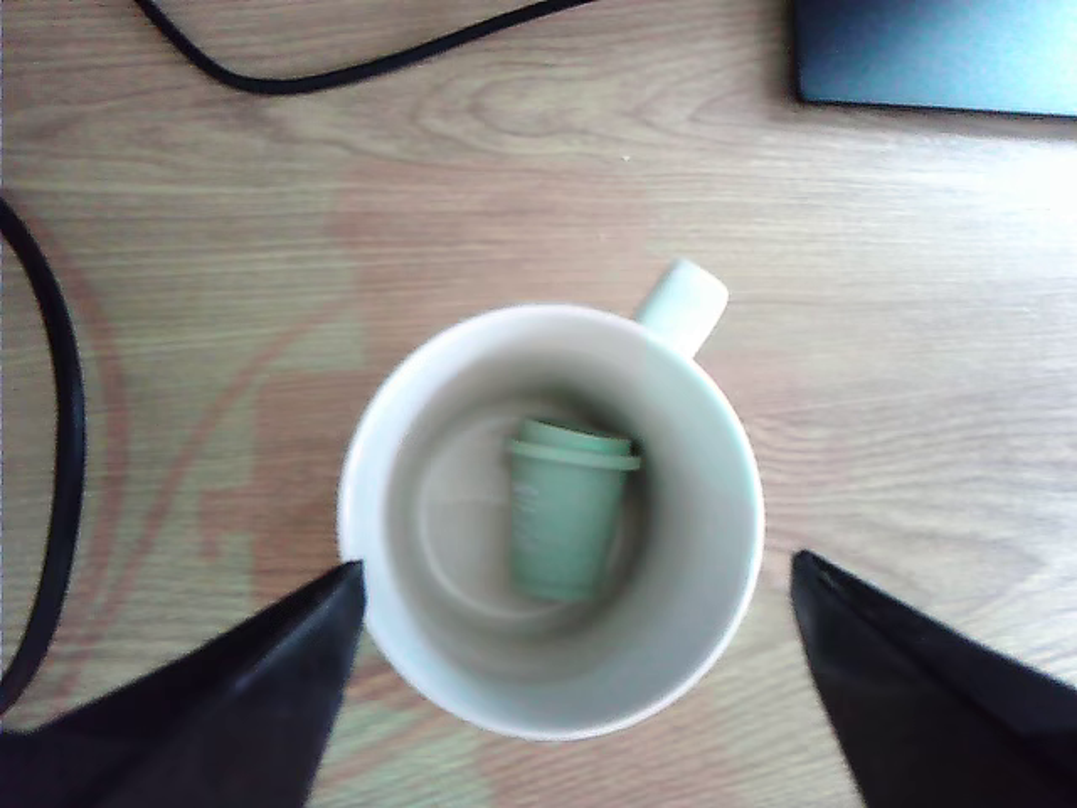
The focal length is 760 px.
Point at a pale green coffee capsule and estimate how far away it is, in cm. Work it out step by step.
Location: (571, 509)
Endpoints: (544, 600), (581, 431)
Size in pixels = sqrt((581 - 544)^2 + (600 - 431)^2) = 173 px
Actual size: about 4.8 cm
Depth = focal length * actual size / size in pixels = 760 * 4.8 / 173 = 21.1 cm
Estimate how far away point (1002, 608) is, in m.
0.23
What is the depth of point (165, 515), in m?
0.22
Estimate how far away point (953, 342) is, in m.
0.25
